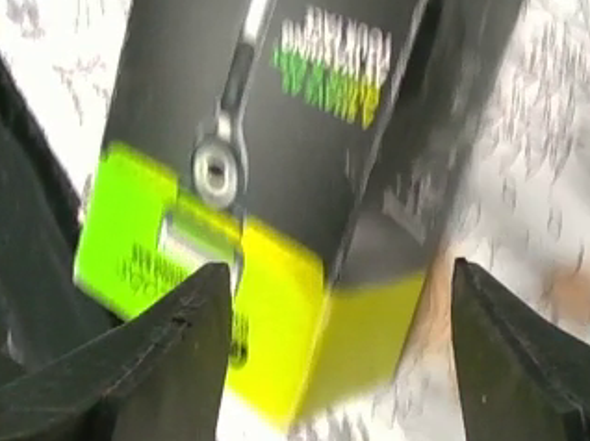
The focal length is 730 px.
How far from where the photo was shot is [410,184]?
186 millimetres

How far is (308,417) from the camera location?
20.2cm

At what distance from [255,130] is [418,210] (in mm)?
49

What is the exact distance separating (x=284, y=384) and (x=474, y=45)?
0.331 ft

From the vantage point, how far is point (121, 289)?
0.766 ft

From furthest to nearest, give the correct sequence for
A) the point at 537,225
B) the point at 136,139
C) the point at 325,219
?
1. the point at 136,139
2. the point at 537,225
3. the point at 325,219

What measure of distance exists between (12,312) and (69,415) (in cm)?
32.1

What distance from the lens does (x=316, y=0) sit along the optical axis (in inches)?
6.97

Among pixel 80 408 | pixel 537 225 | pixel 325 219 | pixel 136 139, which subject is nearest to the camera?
pixel 80 408

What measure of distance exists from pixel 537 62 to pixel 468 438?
0.375 ft

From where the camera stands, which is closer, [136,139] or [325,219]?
[325,219]

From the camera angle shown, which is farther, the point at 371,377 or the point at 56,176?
the point at 56,176

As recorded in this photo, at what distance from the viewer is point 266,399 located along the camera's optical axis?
0.20 meters

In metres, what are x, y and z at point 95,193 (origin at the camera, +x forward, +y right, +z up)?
(0.237, -0.063, 0.009)

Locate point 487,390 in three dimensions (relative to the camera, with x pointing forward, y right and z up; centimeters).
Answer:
(10.9, 2.9, -2.5)

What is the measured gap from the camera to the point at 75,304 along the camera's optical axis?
343mm

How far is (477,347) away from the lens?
11.7 centimetres

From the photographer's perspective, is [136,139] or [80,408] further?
[136,139]

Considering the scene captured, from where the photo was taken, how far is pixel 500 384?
0.10m

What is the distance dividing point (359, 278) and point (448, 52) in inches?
2.42

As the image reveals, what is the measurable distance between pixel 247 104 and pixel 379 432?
0.12 meters

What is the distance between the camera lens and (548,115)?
197 millimetres

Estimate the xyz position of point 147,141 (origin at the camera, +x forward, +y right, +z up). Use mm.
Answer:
(220, -44, 24)
